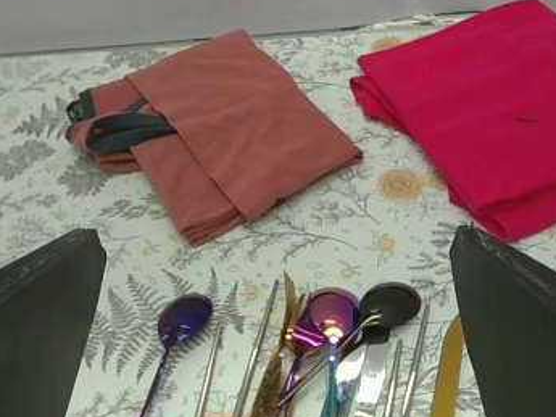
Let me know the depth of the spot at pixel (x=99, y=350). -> That's 19.9 in.
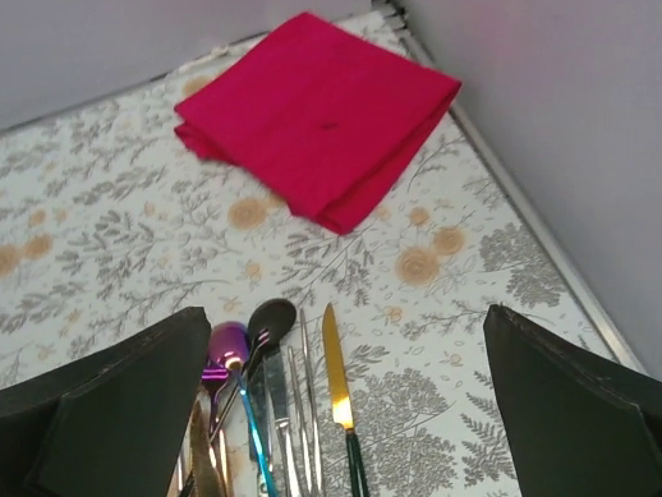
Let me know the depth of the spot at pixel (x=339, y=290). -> That's 18.2 in.
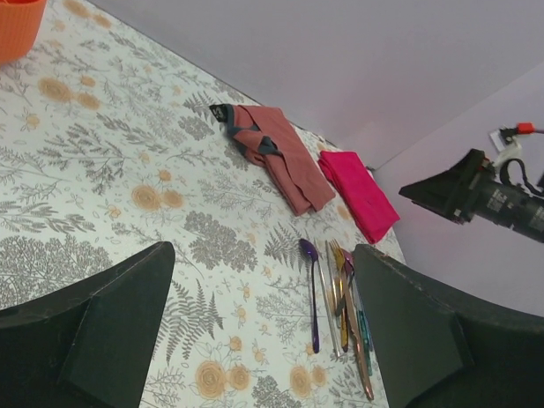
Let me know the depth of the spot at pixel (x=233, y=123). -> That's 26.1 in.
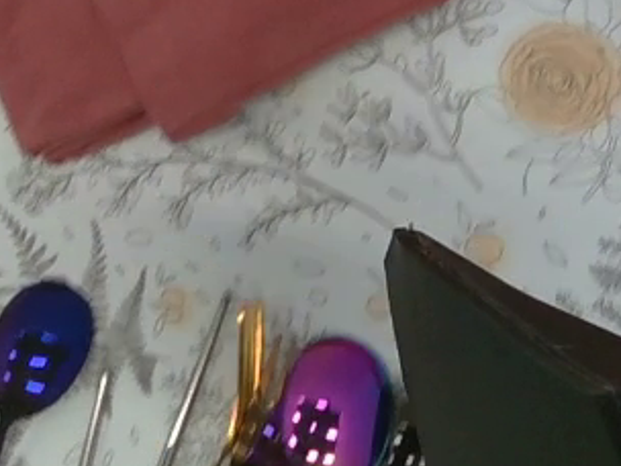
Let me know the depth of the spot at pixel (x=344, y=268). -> That's 12.0 in.
